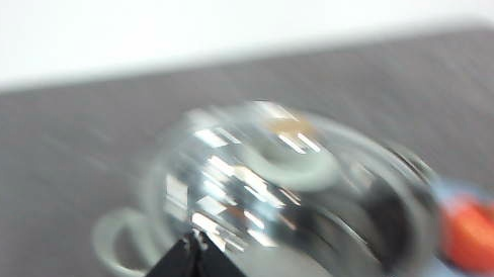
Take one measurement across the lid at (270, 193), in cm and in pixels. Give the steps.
Real span ~ 22.5 cm
Opposite edges: (167, 140), (419, 271)
Span in the image = sqrt((419 - 167)**2 + (271 - 140)**2) = 284 px
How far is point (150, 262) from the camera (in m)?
0.317
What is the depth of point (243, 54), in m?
0.865
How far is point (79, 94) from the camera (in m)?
0.746
